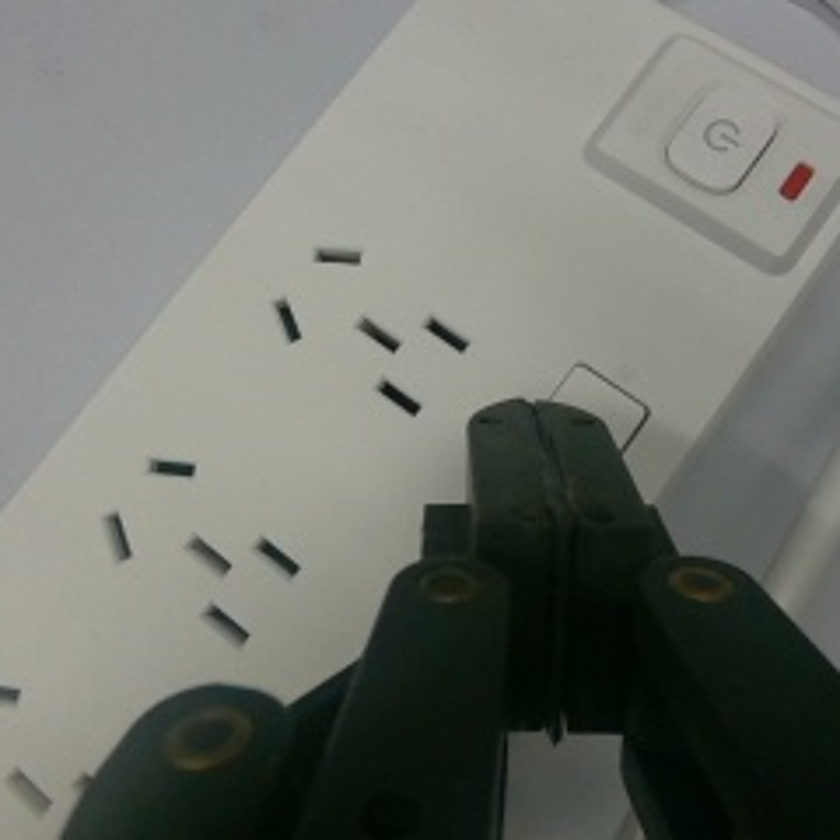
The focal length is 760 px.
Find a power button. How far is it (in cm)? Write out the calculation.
Location: (719, 141)
Endpoints: (691, 116), (753, 161)
Span in pixels = √((753 - 691)² + (161 - 116)²) = 77 px
Real span ≈ 1.3 cm
Depth = focal length × real span / span in pixels = 760 × 1.3 / 77 = 12.8 cm
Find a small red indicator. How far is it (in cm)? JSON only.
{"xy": [803, 173], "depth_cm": 12.0}
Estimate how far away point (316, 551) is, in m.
0.118
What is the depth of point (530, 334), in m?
0.121
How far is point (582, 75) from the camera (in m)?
0.129
